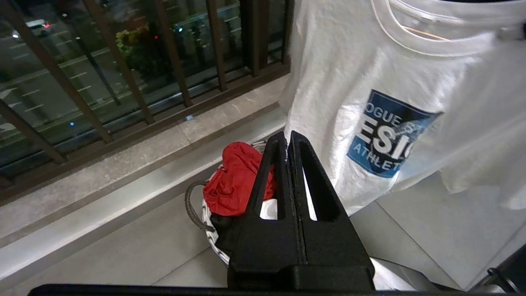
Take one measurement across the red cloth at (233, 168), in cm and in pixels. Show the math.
True size ~ 19.8 cm
Edge pixels: (219, 214), (242, 142)
Apparent size = sqrt((242 - 219)**2 + (214 - 142)**2) = 76 px
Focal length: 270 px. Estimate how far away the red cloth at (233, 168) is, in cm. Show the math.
Depth = focal length * true size / apparent size = 270 * 19.8 / 76 = 70.3 cm
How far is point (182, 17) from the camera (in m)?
0.82
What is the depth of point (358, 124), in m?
0.53
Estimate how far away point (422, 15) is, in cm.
41.8
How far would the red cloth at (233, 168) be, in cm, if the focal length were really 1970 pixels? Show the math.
Depth = focal length * true size / apparent size = 1970 * 19.8 / 76 = 513.2 cm
